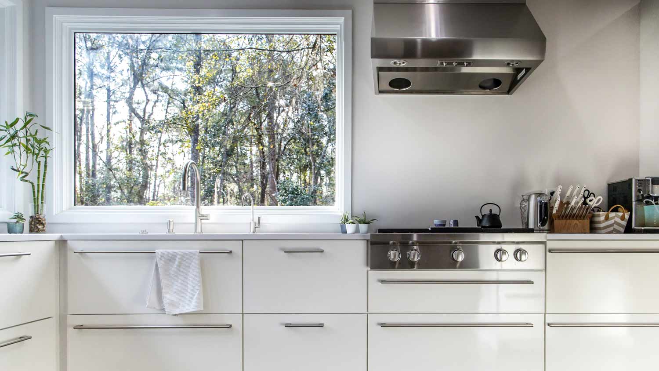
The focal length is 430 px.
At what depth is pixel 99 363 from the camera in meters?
2.04

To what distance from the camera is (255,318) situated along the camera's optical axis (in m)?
2.05

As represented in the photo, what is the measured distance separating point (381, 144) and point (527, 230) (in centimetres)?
95

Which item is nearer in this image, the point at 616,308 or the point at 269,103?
the point at 616,308

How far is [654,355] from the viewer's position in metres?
2.04

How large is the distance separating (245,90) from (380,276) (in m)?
1.44

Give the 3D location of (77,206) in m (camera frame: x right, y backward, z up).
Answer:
(-1.55, -2.65, -0.13)

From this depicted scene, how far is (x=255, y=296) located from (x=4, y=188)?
65.6 inches

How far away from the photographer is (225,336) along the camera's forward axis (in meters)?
2.05

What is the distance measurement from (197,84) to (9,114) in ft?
3.52

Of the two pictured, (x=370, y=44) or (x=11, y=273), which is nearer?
(x=11, y=273)

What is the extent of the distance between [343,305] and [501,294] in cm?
75

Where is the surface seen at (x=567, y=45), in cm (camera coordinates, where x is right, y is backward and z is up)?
(145, -262, 86)

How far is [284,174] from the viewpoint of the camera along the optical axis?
8.88 feet

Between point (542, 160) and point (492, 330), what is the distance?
1.14 meters

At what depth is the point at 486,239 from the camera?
202cm

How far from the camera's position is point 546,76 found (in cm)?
262

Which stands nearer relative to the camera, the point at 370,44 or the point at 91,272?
the point at 91,272

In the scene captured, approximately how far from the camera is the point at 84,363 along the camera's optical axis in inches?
80.4

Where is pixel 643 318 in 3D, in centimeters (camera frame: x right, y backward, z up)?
(149, -204, -63)

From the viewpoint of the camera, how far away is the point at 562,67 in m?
2.62
